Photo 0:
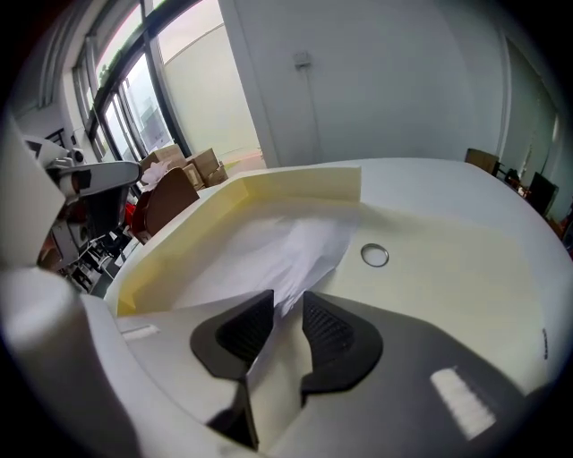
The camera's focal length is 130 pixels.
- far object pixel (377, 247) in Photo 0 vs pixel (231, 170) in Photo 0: pixel (231, 170) in Photo 0
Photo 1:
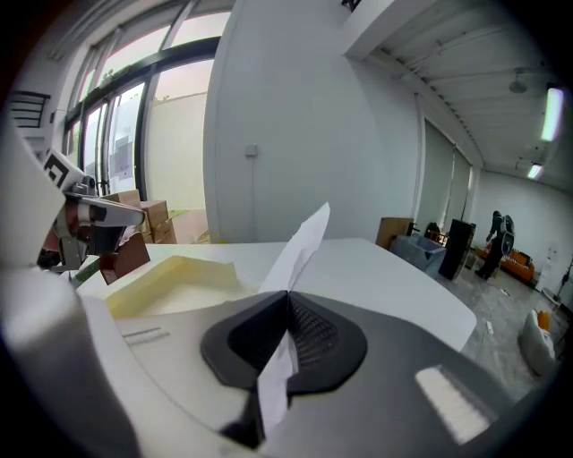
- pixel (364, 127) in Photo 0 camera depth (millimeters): 663
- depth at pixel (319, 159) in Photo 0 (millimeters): 854
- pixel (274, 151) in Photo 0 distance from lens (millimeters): 839
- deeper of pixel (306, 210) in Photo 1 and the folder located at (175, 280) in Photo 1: pixel (306, 210) in Photo 1
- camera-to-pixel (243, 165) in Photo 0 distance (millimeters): 1279
